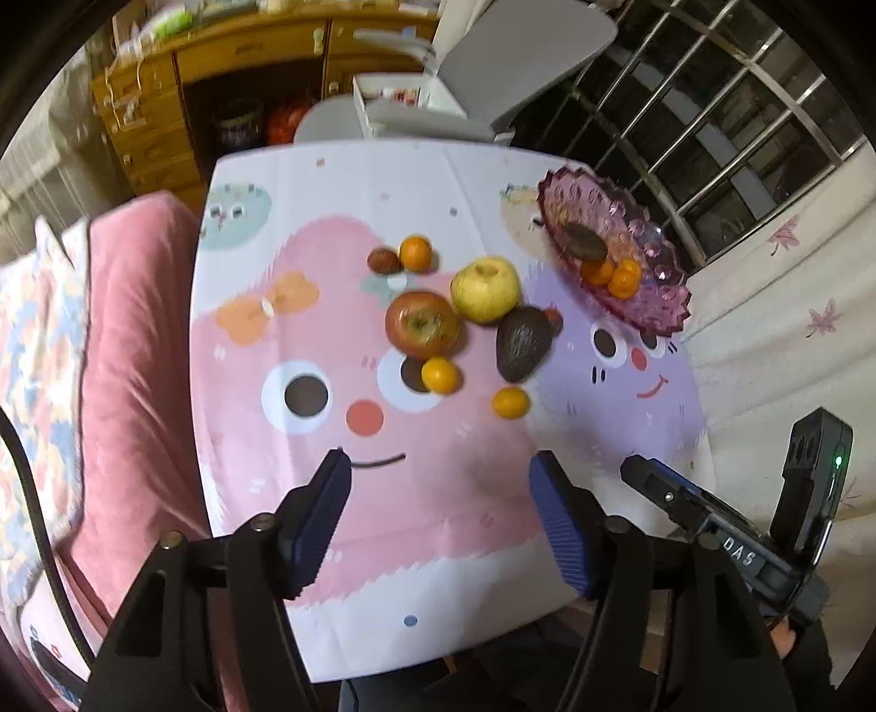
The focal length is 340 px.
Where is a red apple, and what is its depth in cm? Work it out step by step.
Position in the image: (422, 325)
Endpoints: (416, 358), (432, 291)
Size in the image = √((432 − 416)² + (358 − 291)²) = 69 px
Real size ≈ 6.1 cm
Distance = focal length × real size ÷ size in the image = 340 × 6.1 ÷ 69 = 30.1 cm
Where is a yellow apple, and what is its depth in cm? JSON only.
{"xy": [486, 289], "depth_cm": 30.6}
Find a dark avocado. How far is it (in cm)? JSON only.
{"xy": [522, 344], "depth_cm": 31.3}
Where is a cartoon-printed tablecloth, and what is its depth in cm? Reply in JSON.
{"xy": [329, 181], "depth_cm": 37.3}
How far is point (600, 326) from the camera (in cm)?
40.7
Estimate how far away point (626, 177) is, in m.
0.576
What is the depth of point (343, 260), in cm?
34.4
